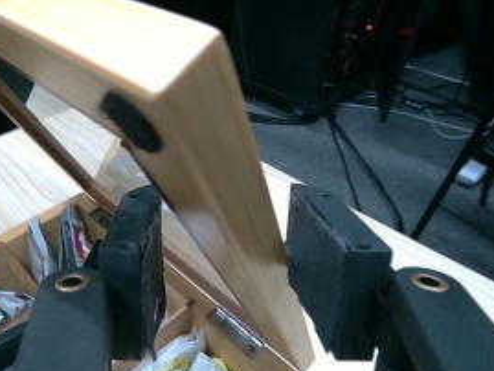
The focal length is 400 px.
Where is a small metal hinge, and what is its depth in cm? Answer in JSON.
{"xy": [221, 320], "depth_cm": 25.7}
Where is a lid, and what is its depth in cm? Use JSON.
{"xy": [133, 63], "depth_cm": 4.9}
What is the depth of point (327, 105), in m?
1.798
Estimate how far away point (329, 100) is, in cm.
176.4
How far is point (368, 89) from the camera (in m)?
2.080
